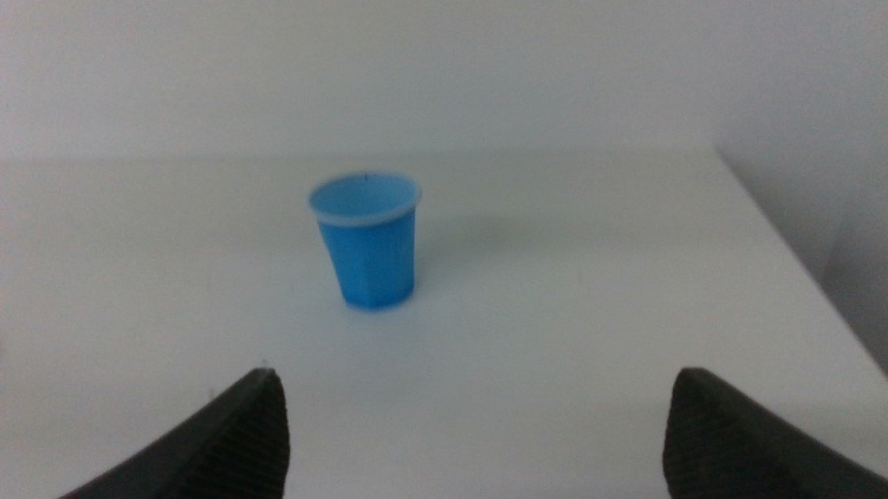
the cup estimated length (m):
0.09
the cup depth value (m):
0.42
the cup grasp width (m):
0.06
